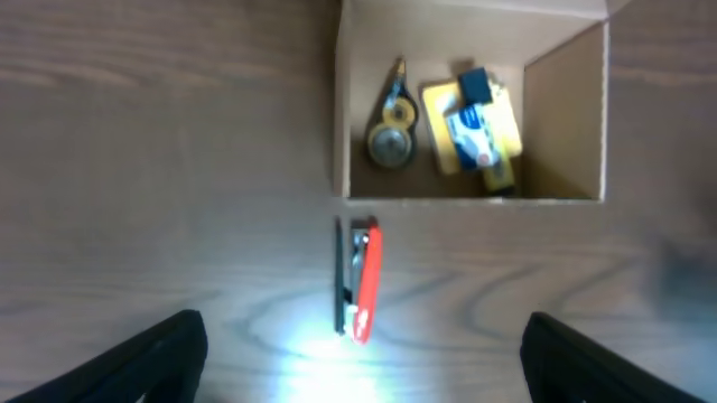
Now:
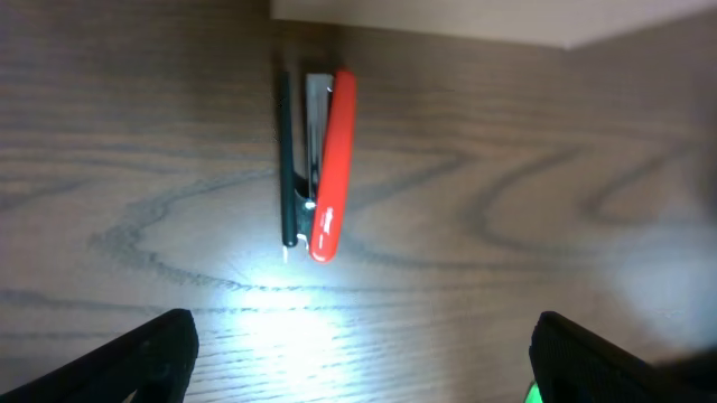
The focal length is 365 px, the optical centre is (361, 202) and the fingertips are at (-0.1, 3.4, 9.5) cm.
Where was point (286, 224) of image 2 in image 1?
[337, 319]
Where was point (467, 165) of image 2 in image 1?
[459, 278]
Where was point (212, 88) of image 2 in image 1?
[298, 237]
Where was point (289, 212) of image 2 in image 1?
[340, 312]
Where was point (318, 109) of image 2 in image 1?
[359, 250]
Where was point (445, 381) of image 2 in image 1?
out of view
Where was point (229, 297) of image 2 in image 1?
[299, 364]
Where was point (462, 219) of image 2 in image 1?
[455, 316]
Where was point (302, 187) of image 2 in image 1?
[348, 297]
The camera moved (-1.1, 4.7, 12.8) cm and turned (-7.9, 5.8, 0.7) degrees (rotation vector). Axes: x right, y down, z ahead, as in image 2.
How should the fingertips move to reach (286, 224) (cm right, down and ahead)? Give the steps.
Same point in image 1: (337, 319)
Lens distortion: small
Corrected for the turn = (337, 319) rotated by (7.9, -5.8, -0.7) degrees = (302, 267)
Parallax in y = 267 - 224 = 43 px
Pixels from centre = 267 - 202 = 65 px
Depth = (focal length * move down - pixels from centre * move ahead) / parallax = (365 * 4.7 - 65 * 12.8) / 43 = (1715.5 - 832) / 43 = 883.5 / 43 = 20.5 cm
Right of the camera = (x - centre x) * depth / focal length = (286 - 361) * 20.5 / 365 = -4.2 cm
Down from the camera = (y - centre y) * depth / focal length = (224 - 202) * 20.5 / 365 = 1.2 cm
Offset = (right, down, depth) - fingertips = (-4.2, 1.2, 20.5) - (-0.1, 3.4, 9.5) = (-4.1, -2.2, 11.0) cm
Would closing now pinch that exact spot? no
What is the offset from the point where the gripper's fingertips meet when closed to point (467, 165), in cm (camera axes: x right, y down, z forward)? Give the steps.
Same point in image 1: (459, 278)
Lens distortion: small
Corrected for the turn = (459, 278) rotated by (7.9, -5.8, -0.7) degrees = (419, 225)
Parallax in y = 225 - 165 = 60 px
Pixels from centre = 225 - 202 = 23 px
Depth = (focal length * move down - pixels from centre * move ahead) / parallax = (365 * 4.7 - 23 * 12.8) / 60 = (1715.5 - 294.4) / 60 = 1421.1 / 60 = 23.7 cm
Right of the camera = (x - centre x) * depth / focal length = (467 - 361) * 23.7 / 365 = 6.9 cm
Down from the camera = (y - centre y) * depth / focal length = (165 - 202) * 23.7 / 365 = -2.4 cm
Offset = (right, down, depth) - fingertips = (6.9, -2.4, 23.7) - (-0.1, 3.4, 9.5) = (7.0, -5.8, 14.2) cm
Would closing now pinch that exact spot? no
